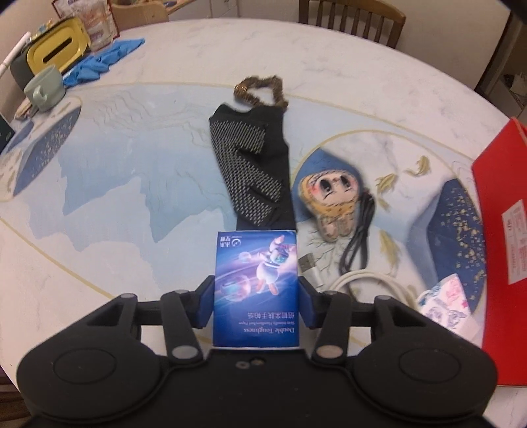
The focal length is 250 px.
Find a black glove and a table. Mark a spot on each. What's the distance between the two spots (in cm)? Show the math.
Black glove: at (254, 171), depth ≈ 21.6 cm
Table: at (132, 198), depth ≈ 22.1 cm
Difference in the image plane ≈ 12.4 cm
Depth difference = 22.1 − 21.6 = 0.5 cm
Total distance = √(difference in the image plane² + depth difference²) = √(12.4² + 0.5²) = 12.4 cm
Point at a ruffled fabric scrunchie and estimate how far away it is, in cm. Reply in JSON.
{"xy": [260, 91], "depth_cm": 28.5}
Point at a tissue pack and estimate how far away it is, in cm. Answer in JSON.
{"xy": [256, 280], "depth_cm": 13.9}
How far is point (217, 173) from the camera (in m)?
0.230
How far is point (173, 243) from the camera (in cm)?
20.1
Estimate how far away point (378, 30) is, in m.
0.704
